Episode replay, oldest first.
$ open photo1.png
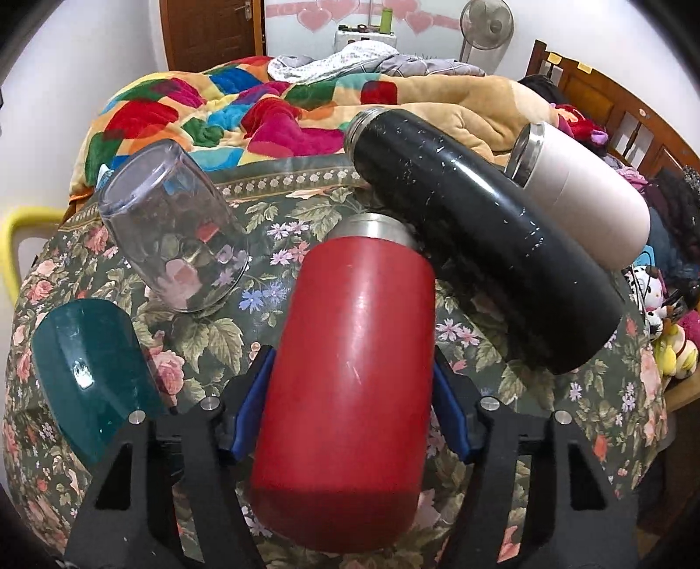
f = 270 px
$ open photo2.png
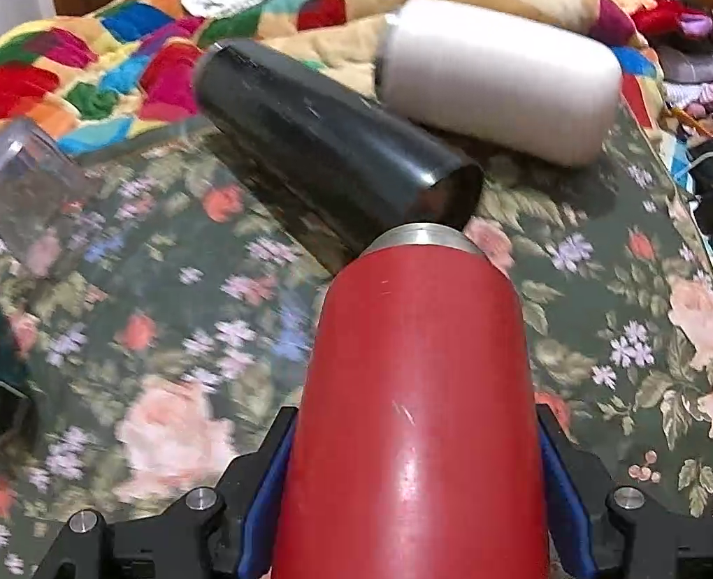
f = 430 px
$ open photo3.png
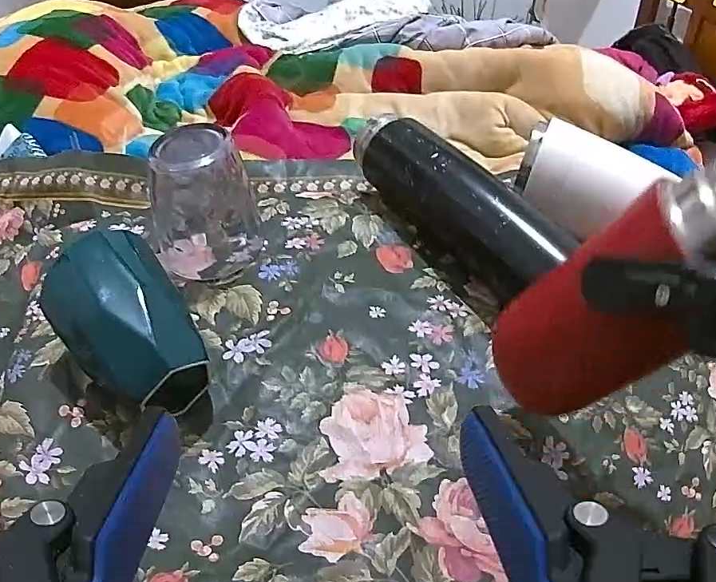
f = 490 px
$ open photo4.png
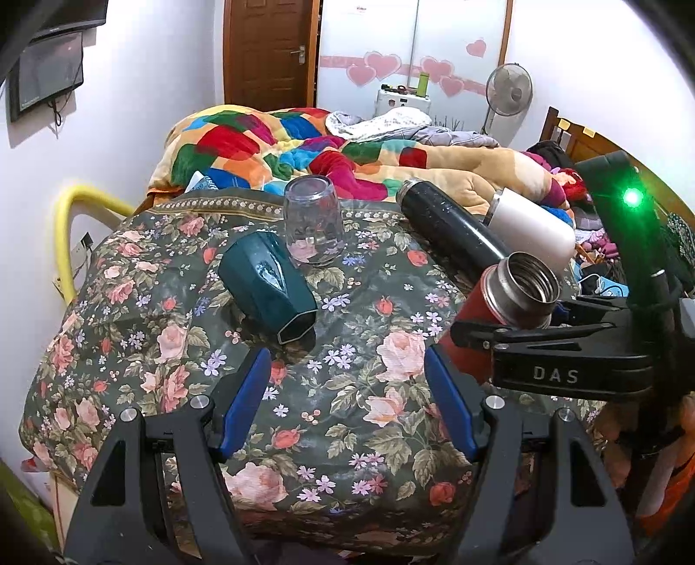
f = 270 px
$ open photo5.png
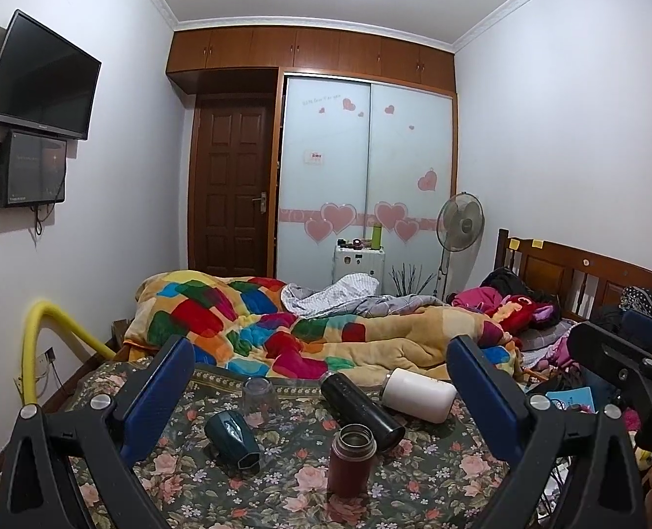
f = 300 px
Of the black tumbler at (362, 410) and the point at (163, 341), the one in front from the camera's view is the black tumbler at (362, 410).
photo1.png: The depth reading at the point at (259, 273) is 15.3 centimeters.
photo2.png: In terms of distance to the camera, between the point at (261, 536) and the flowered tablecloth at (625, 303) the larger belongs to the flowered tablecloth at (625, 303).
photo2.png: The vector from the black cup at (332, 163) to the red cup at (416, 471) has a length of 13.3 centimeters.
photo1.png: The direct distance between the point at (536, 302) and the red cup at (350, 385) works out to 9.6 centimeters.
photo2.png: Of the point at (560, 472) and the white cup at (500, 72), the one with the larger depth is the white cup at (500, 72).
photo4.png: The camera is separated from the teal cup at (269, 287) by 20.5 centimeters.
